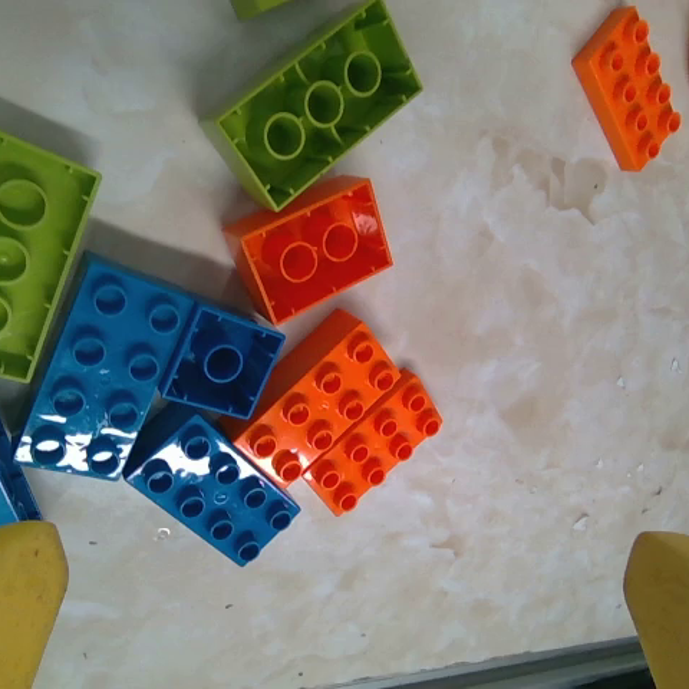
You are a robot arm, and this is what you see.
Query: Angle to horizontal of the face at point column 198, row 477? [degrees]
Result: Approx. 1°.
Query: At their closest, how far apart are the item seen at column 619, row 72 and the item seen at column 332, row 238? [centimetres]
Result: Approx. 12 cm.
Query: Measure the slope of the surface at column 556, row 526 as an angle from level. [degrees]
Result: Approx. 0°.
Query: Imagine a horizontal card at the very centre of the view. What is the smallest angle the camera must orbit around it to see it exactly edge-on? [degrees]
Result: Approx. 55°.
